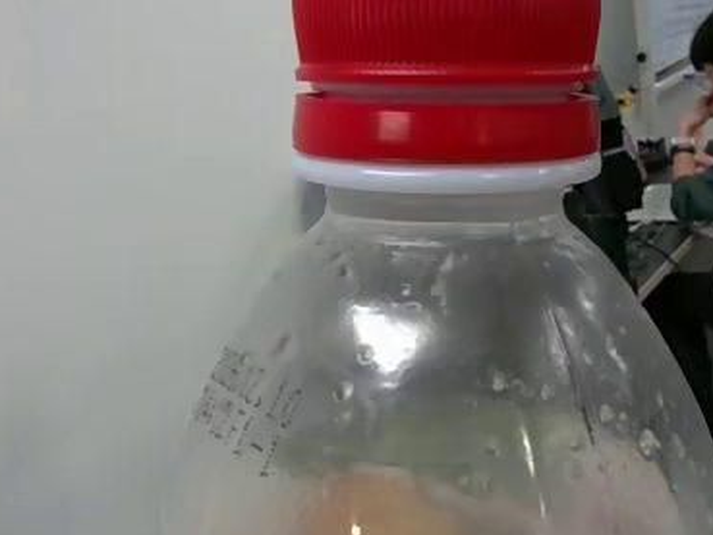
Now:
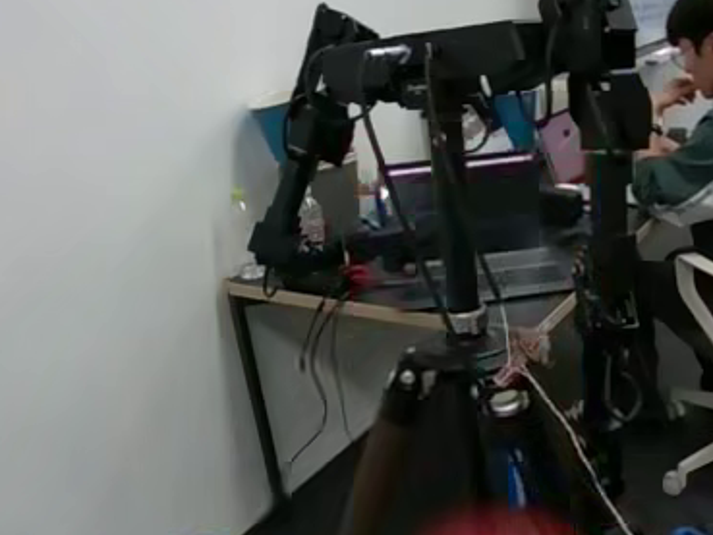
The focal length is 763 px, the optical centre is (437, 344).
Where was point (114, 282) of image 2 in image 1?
[204, 335]
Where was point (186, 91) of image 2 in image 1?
[254, 160]
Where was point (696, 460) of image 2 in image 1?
out of view
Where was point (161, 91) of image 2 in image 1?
[233, 163]
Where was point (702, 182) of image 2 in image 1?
out of view
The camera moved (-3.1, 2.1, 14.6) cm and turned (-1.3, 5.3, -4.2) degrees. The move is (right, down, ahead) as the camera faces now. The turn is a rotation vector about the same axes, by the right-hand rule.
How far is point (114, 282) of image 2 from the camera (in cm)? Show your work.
Match in image 1: (204, 335)
Lens distortion: small
With the camera's turn undone = (204, 335) rotated by (1.3, -5.3, 4.2) degrees = (126, 297)
Shift in y = 297 − 282 = 15 px
Pixels from centre = 297 − 344 = -47 px
Depth = (focal length × move down − pixels from centre × move ahead) / shift = (763 × 2.1 − (-47) × 14.6) / 15 = (1602.3 − (-686.2)) / 15 = 2288.5 / 15 = 152.6 cm
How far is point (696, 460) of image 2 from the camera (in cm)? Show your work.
Match in image 1: out of view, so can't triangulate
Depth ≈ 199.8 cm
